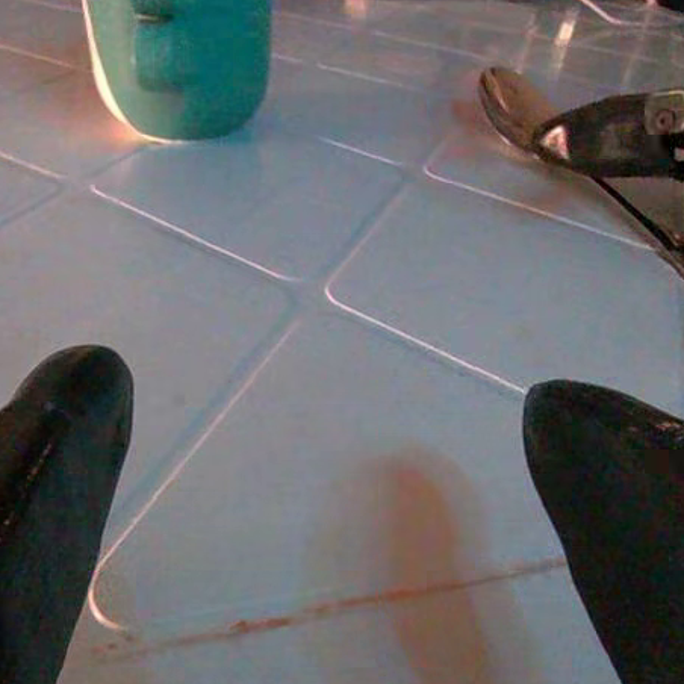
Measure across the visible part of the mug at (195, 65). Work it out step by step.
Real size ≈ 7.2 cm
Edges: (93, 65), (268, 65)
Size in the image = 268 - 93 = 175 px
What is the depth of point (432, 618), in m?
0.110
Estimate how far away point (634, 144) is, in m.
0.220
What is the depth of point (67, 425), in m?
0.075
